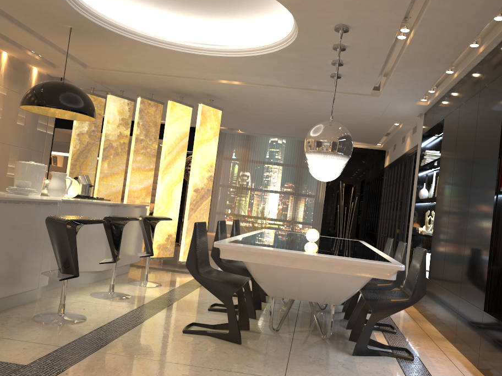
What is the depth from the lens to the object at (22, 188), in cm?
453.6
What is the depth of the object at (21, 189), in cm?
453.5
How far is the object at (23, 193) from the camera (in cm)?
453.5
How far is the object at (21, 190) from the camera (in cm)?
453.5
